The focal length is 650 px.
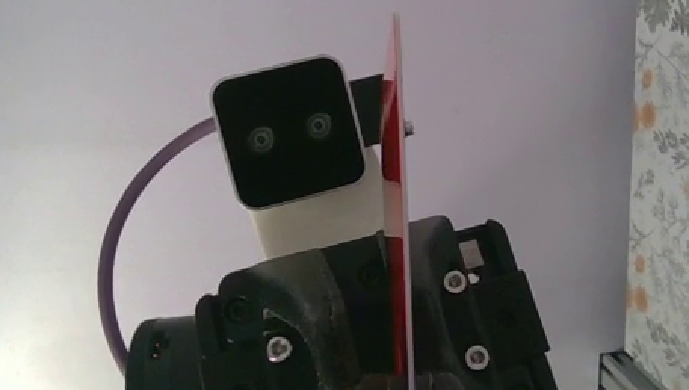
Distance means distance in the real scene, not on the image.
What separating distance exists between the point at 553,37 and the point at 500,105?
99 millimetres

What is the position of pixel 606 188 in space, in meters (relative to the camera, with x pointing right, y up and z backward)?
(0.317, 0.008, -0.757)

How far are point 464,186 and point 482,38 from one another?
171 millimetres

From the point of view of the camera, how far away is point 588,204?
761mm

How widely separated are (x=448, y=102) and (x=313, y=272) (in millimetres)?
585

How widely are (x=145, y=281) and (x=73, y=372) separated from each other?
139mm

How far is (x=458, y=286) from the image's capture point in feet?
0.575

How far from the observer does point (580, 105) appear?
73.7 cm

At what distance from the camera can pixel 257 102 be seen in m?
0.201

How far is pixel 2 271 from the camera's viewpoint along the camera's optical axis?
0.748 metres

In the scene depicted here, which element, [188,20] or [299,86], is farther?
[188,20]

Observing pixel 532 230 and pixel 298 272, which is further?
pixel 532 230

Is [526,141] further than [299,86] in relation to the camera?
Yes

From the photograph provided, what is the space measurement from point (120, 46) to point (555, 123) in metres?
0.491

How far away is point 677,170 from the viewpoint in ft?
1.991

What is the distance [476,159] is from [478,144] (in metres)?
0.018

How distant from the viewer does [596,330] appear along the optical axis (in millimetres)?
796

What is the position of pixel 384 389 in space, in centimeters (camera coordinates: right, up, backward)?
(0.5, -2.5, -8.5)

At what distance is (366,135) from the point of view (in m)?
0.207

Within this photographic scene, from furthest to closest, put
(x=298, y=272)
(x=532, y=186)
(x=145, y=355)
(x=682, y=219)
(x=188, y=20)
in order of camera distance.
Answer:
(x=532, y=186) → (x=188, y=20) → (x=682, y=219) → (x=145, y=355) → (x=298, y=272)

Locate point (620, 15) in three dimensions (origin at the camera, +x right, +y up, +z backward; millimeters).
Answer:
(319, 207, -716)

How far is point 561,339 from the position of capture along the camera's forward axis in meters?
0.797

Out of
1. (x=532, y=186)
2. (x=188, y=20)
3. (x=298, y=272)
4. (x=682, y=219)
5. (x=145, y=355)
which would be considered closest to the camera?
(x=298, y=272)
